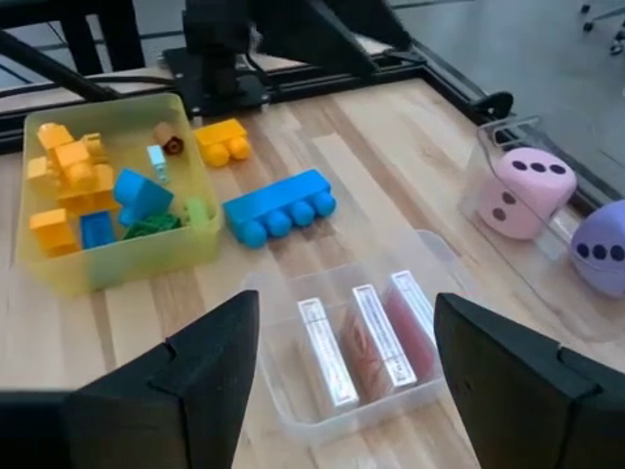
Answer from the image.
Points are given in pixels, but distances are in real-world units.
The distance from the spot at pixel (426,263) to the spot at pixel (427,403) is 6.5 inches.
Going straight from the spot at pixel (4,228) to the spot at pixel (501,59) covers 126.8 inches.
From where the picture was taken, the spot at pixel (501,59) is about 116.2 inches away.
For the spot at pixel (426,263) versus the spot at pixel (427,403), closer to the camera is the spot at pixel (427,403).
